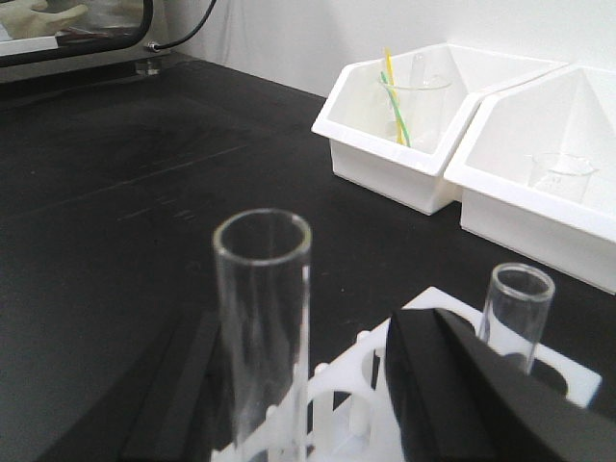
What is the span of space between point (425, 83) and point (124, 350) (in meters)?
0.452

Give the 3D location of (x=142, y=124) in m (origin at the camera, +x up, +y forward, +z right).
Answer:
(0.138, 0.726, -0.251)

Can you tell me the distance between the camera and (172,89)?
0.865m

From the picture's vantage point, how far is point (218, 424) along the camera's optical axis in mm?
248

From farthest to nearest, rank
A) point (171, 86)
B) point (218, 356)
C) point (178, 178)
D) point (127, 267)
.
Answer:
point (171, 86), point (178, 178), point (127, 267), point (218, 356)

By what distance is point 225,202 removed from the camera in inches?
20.40

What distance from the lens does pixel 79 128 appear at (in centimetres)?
70.9

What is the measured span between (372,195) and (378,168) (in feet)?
0.156

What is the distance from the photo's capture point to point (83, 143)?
66.1 centimetres

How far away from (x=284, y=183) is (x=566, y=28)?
35.0cm

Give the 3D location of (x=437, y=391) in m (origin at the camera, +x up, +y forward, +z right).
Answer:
(-0.031, 0.085, 0.023)

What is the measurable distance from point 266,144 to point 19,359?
0.420 metres

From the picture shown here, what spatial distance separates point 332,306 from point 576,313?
0.182m

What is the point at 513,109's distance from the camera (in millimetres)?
428

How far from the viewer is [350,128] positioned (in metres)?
0.486

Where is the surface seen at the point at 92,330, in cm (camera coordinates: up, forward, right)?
(-8.2, 34.3, -15.4)

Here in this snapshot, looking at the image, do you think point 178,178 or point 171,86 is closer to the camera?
point 178,178

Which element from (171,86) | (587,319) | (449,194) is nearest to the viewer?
(587,319)

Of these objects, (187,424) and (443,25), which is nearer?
(187,424)

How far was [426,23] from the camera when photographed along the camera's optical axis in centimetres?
63.5

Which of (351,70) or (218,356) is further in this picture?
(351,70)

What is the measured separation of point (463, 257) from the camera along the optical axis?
0.422 m

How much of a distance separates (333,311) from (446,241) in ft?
0.468
